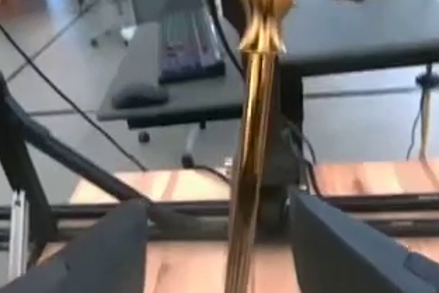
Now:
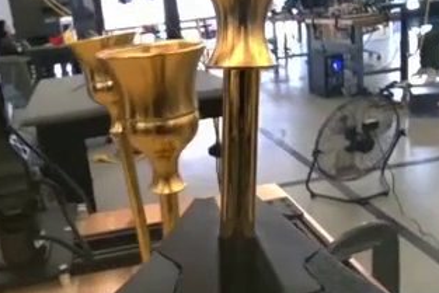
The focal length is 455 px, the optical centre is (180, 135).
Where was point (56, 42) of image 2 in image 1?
out of view
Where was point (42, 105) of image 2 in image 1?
hidden
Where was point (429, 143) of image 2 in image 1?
out of view
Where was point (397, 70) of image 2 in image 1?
out of view
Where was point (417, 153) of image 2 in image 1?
out of view
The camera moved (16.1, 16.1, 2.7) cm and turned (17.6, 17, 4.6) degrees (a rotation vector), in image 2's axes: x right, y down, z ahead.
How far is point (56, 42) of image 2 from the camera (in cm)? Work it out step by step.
Same point in image 1: out of view, so can't triangulate
Depth by eye ≈ 347.2 cm
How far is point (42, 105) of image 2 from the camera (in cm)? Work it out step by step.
Same point in image 1: hidden, so can't triangulate
Depth by eye ≈ 97.4 cm
